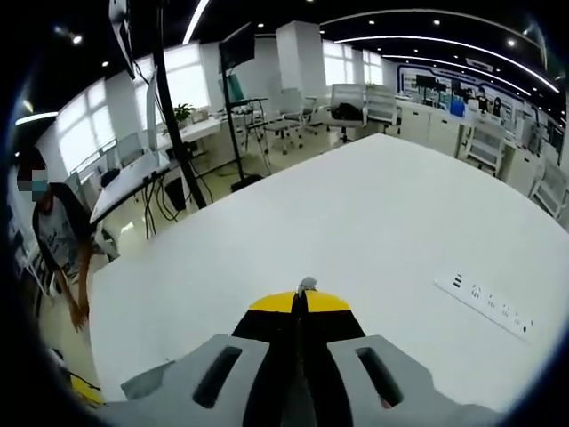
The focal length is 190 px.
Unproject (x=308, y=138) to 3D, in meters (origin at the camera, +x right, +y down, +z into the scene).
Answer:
(0.256, -1.294, 3.274)

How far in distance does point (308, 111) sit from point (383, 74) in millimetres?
4574

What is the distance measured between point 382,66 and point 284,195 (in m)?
7.29

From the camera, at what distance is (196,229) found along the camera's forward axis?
35.6 centimetres

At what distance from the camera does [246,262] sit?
0.28 m

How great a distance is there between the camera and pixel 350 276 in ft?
0.81

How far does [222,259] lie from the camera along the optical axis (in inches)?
11.53

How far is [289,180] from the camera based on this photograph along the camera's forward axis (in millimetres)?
483

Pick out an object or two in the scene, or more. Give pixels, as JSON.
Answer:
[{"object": "person", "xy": [53, 236]}, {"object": "power strip", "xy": [484, 302]}]

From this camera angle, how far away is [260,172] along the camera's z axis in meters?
2.38

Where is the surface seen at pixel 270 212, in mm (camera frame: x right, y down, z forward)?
(-50, 6, 384)

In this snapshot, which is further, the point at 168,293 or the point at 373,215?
the point at 373,215

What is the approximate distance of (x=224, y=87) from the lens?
1.22m

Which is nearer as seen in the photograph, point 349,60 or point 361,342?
point 361,342

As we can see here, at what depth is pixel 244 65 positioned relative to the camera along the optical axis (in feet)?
10.56

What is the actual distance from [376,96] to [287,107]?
1.54 m

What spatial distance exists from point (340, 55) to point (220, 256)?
6100 mm

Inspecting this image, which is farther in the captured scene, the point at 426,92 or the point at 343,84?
the point at 426,92
